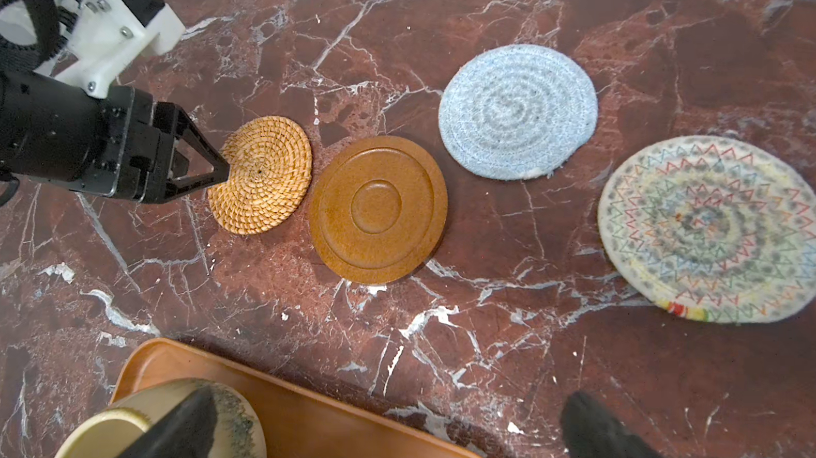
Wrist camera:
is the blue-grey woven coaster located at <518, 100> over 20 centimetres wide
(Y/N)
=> N
